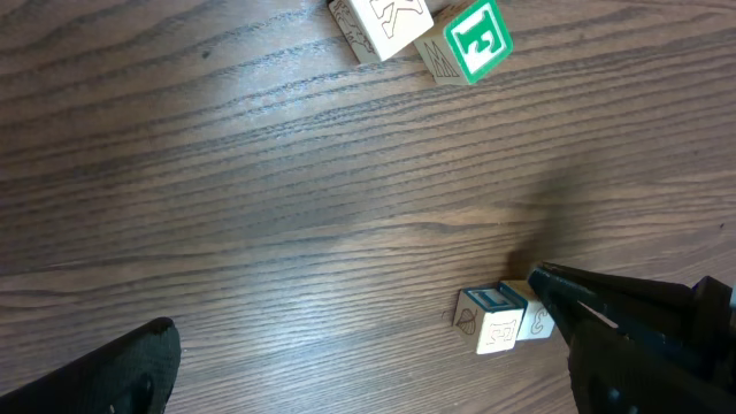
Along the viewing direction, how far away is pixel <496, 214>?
Roughly 244 millimeters from the viewpoint.
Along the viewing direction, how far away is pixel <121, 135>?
Roughly 157 millimeters from the viewpoint.
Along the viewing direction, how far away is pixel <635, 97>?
Roughly 258 millimeters from the viewpoint.
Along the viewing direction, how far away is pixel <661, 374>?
Roughly 66 millimeters from the viewpoint.
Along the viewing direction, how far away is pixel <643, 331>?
Roughly 186 millimeters from the viewpoint.
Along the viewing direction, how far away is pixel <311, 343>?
Roughly 223 millimeters from the viewpoint.
